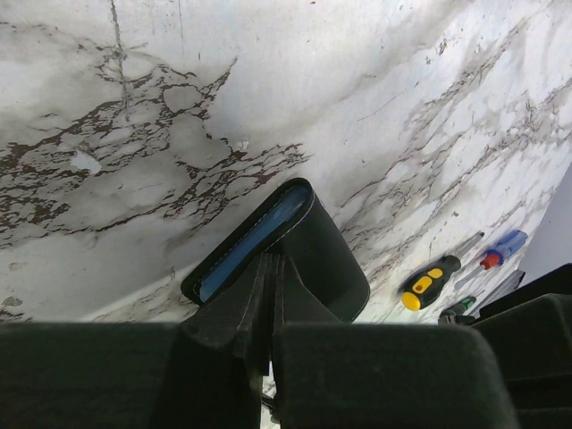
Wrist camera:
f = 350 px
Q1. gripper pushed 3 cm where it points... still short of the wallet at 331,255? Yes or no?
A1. no

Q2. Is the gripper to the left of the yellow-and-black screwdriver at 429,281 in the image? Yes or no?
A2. yes

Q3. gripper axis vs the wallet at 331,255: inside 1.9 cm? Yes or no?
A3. no

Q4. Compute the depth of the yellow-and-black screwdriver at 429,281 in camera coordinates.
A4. 31.1 cm

